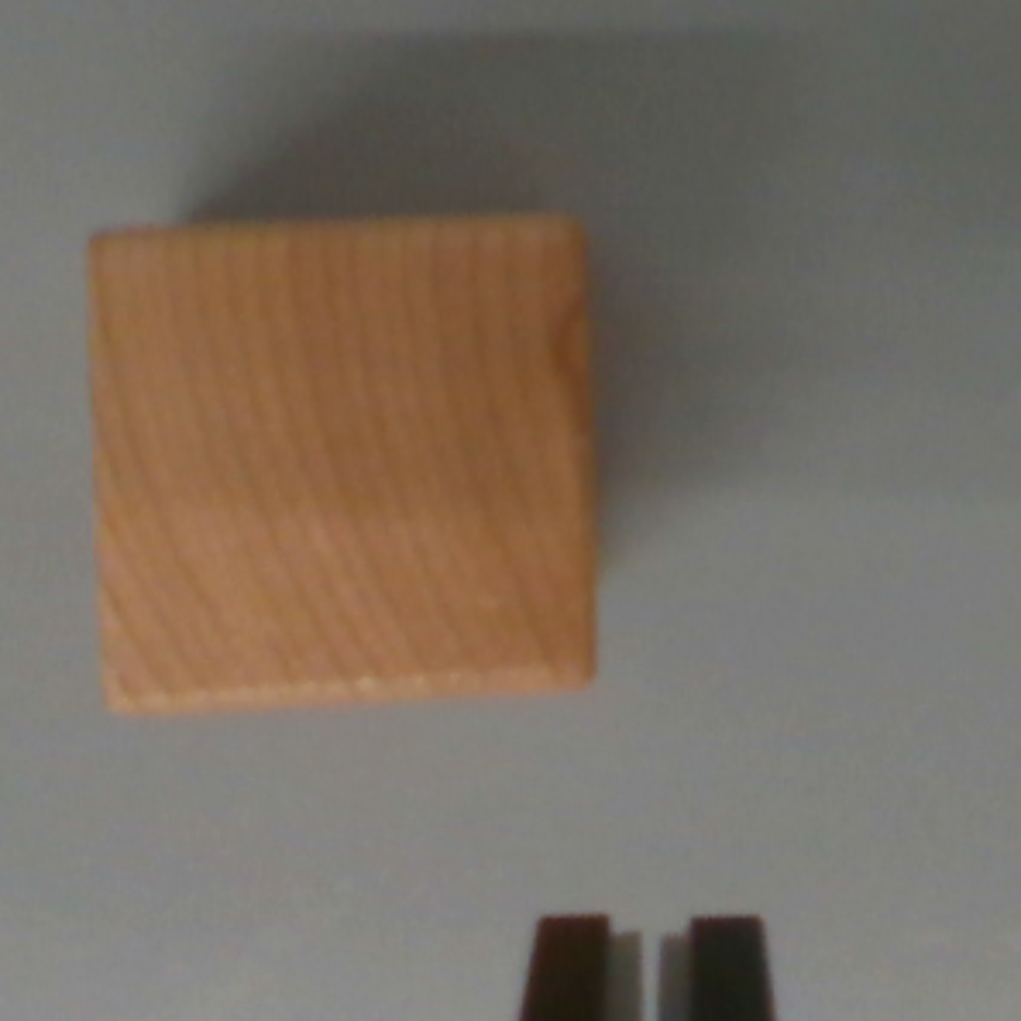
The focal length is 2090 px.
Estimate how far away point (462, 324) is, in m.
0.187
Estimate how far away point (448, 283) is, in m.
0.187
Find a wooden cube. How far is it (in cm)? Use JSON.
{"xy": [345, 462], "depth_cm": 18.7}
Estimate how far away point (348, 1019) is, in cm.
23.0
